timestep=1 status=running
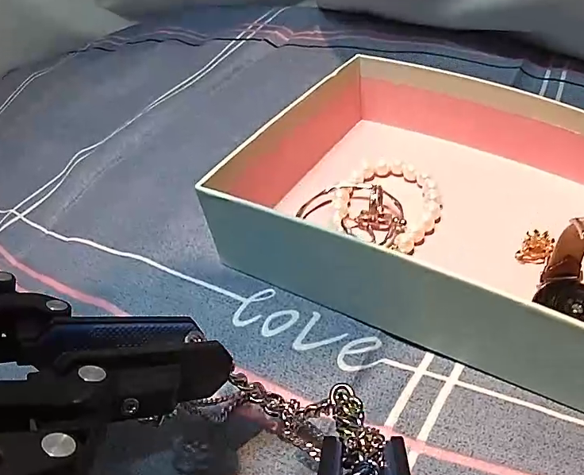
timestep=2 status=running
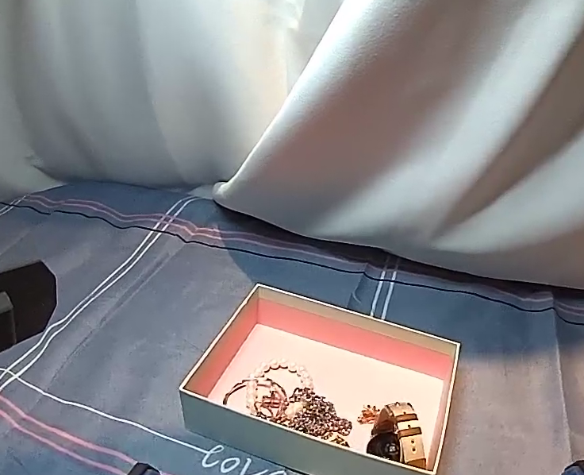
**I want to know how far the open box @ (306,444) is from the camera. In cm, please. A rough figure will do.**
I'd say 32 cm.

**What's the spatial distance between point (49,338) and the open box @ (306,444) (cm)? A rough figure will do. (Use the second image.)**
I'd say 30 cm.

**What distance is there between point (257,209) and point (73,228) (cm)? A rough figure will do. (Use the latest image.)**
Roughly 28 cm in a straight line.

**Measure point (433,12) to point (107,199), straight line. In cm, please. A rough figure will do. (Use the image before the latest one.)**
I'd say 30 cm.

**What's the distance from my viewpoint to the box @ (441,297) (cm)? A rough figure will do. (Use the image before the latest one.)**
Somewhere near 17 cm.

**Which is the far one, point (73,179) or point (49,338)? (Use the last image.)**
It would be point (73,179).

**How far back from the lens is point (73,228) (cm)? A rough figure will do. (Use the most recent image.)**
Its depth is about 65 cm.

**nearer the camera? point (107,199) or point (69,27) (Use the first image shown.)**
Point (107,199) is nearer the lens.

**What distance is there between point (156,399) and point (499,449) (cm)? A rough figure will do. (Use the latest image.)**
About 30 cm apart.

